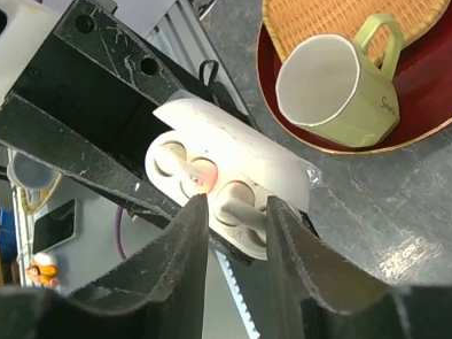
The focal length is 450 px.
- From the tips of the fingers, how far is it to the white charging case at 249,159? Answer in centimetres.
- The white charging case at 249,159 is 1.6 centimetres away.
